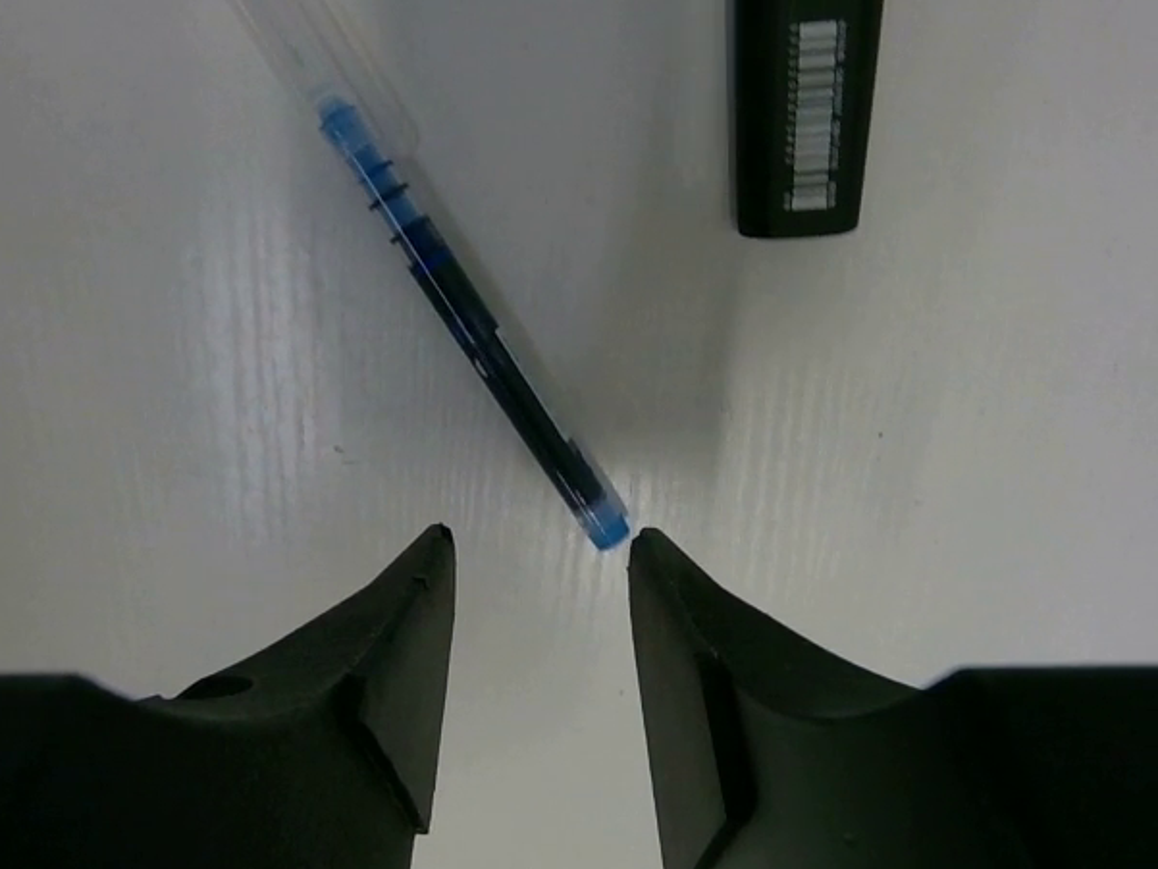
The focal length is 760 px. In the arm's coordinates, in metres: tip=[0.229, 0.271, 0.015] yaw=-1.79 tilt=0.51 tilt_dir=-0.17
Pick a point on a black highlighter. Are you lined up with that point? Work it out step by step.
Black highlighter: pixel (808, 4)
Going straight down, the gripper lands at: (545, 486)
Offset right in the picture ≈ 0.048 m
Offset up in the picture ≈ 0.097 m
Picture right, in the arm's axes = (cos(yaw), sin(yaw)) = (cos(-1.79), sin(-1.79)) = (-0.217, -0.976)
Picture up, in the arm's axes = (-sin(yaw), cos(yaw)) = (0.976, -0.217)
Move = offset right × picture right + offset up × picture up = 0.048 × (-0.217, -0.976) + 0.097 × (0.976, -0.217) = (0.084, -0.068) m
Target = tip + move = (0.229, 0.271) + (0.084, -0.068) = (0.313, 0.203) m
Length of the move = √(0.084² + (-0.068)²) = 0.108 m
Lined up (within 0.02 m)? 0.108 ≥ 0.02, so no
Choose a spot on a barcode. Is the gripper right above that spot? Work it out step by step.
Barcode: pixel (812, 110)
Going straight down, the gripper lands at: (545, 486)
Offset right in the picture ≈ 0.051 m
Offset up in the picture ≈ 0.080 m
Picture right, in the arm's axes = (cos(yaw), sin(yaw)) = (cos(-1.79), sin(-1.79)) = (-0.217, -0.976)
Picture up, in the arm's axes = (-sin(yaw), cos(yaw)) = (0.976, -0.217)
Move = offset right × picture right + offset up × picture up = 0.051 × (-0.217, -0.976) + 0.080 × (0.976, -0.217) = (0.067, -0.067) m
Target = tip + move = (0.229, 0.271) + (0.067, -0.067) = (0.296, 0.204) m
Length of the move = √(0.067² + (-0.067)²) = 0.095 m
Lined up (within 0.02 m)? 0.095 ≥ 0.02, so no
